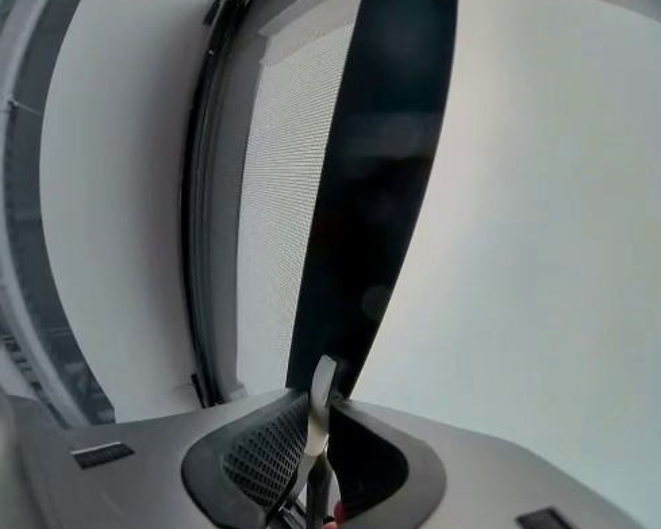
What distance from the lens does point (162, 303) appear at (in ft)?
1.223

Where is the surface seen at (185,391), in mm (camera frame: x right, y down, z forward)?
(-440, 379, 468)

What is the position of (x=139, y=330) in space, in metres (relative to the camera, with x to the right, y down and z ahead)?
(-0.437, 0.143, 0.346)

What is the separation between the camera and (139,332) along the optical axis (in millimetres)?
346

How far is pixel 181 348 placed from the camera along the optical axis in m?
0.435

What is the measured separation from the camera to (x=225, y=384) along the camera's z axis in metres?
0.439

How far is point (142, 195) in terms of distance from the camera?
0.932 ft

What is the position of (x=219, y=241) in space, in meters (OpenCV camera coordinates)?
(-0.202, -0.045, 0.346)

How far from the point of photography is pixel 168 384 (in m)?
0.430

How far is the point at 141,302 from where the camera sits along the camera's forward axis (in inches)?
13.23

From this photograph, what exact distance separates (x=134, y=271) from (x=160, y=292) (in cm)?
7.4

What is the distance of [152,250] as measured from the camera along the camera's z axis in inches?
12.91

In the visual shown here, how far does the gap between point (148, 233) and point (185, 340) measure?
0.289 meters

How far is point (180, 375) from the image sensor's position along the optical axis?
45.1cm
